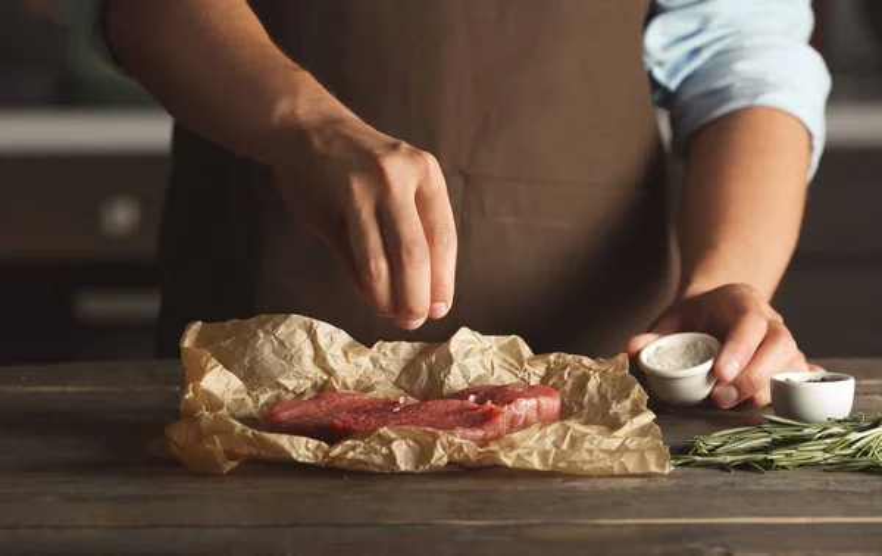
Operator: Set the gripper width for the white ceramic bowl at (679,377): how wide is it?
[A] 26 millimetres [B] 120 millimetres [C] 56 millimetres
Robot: [C]
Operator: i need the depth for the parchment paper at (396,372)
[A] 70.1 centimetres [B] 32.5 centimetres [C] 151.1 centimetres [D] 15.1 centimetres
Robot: [C]
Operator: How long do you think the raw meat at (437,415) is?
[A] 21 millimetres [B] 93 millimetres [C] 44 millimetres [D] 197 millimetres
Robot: [D]
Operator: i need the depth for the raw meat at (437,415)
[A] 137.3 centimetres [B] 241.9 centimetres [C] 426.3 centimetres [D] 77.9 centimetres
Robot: [A]
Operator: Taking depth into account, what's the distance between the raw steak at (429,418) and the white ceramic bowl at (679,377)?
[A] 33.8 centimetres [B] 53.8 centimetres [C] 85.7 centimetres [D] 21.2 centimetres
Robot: [D]
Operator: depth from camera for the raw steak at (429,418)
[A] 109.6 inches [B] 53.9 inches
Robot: [B]
